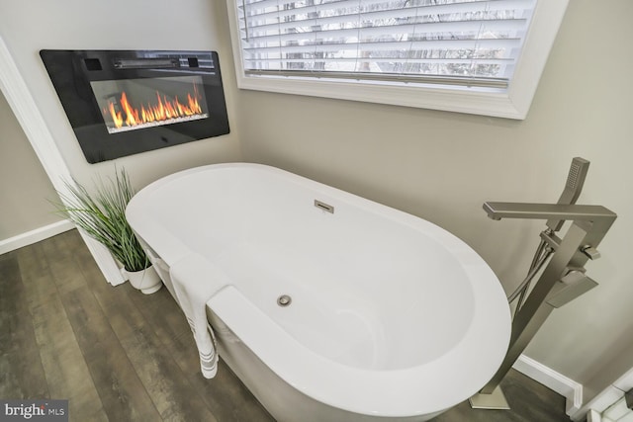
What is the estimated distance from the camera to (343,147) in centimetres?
141

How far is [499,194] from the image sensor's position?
101cm

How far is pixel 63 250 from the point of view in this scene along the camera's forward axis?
201 cm

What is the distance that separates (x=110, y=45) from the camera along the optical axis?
136 cm

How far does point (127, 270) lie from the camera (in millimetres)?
1571

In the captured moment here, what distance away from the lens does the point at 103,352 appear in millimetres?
1330

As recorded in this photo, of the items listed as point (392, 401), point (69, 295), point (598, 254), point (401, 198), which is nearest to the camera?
point (392, 401)

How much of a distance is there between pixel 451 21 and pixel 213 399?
5.68 ft

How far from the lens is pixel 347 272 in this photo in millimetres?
1384

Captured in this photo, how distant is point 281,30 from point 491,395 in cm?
200

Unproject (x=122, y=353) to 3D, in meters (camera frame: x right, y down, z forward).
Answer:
(-0.96, 0.70, 1.32)

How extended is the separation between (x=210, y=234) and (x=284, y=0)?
135 centimetres

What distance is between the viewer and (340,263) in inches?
55.2

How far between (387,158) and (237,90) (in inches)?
47.3

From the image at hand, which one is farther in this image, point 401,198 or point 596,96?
point 401,198

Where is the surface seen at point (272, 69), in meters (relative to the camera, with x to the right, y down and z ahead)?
(-0.26, -0.83, 1.57)

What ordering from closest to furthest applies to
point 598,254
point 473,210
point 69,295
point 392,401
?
point 392,401
point 598,254
point 473,210
point 69,295

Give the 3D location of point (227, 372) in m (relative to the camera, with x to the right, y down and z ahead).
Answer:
(-0.41, 0.75, 1.25)

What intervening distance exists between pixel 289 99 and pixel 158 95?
31.0 inches

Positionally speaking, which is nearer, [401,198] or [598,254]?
[598,254]

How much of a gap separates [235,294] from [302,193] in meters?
0.74

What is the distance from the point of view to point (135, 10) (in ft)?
4.51
